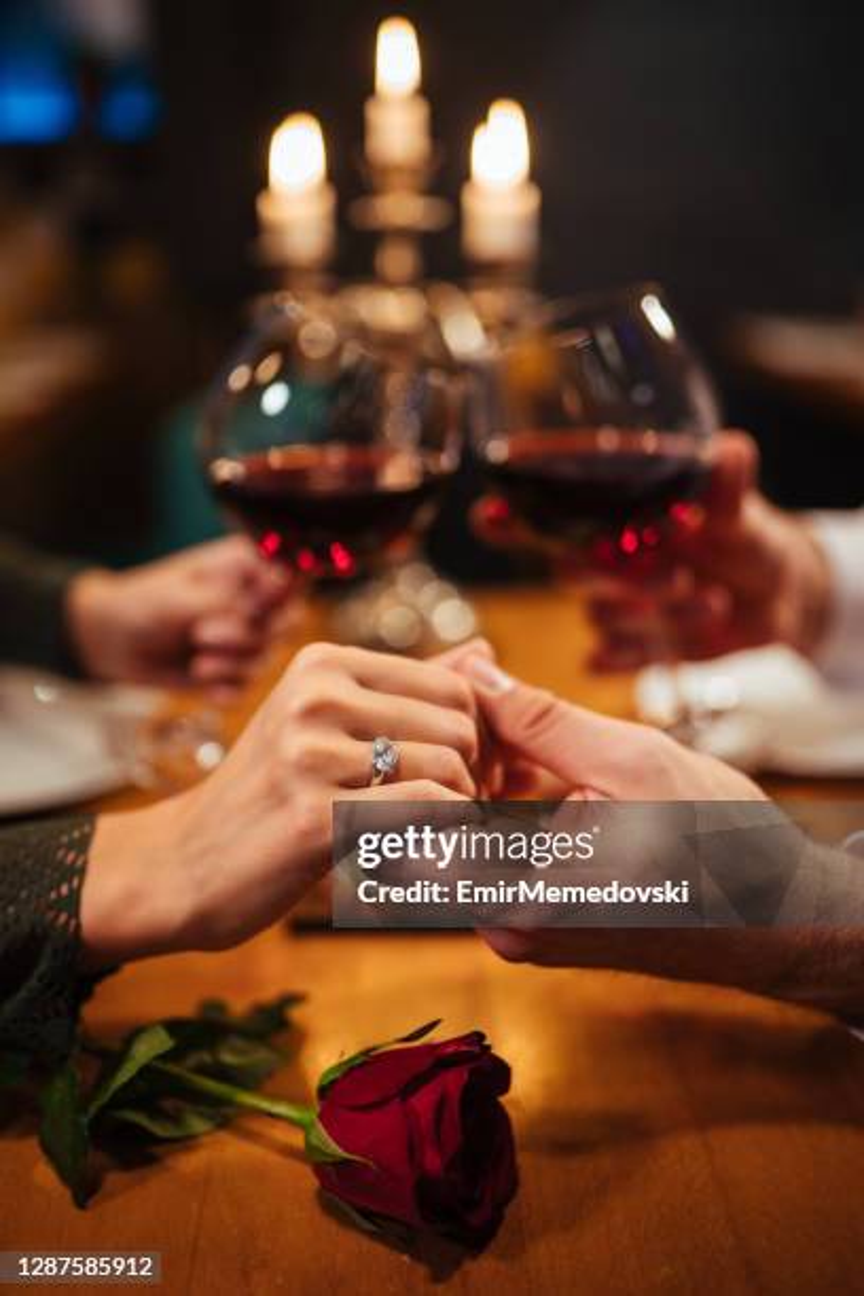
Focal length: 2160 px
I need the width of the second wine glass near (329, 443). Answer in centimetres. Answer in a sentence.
The second wine glass near (329, 443) measures 10.5 centimetres across.
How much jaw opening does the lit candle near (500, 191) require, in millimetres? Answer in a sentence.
The span of the lit candle near (500, 191) from edge to edge is 42 millimetres.
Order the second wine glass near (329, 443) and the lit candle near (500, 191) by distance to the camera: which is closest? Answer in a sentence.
In the comparison between the second wine glass near (329, 443) and the lit candle near (500, 191), the closer to the camera is the second wine glass.
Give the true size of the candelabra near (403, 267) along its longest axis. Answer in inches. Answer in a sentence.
The span of the candelabra near (403, 267) along its longest direction is 13.9 inches.
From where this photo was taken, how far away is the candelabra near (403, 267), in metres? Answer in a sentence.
In this image, the depth of the candelabra near (403, 267) is roughly 1.265 metres.
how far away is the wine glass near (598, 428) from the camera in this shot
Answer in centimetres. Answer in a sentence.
The camera is separated from the wine glass near (598, 428) by 85.5 centimetres.
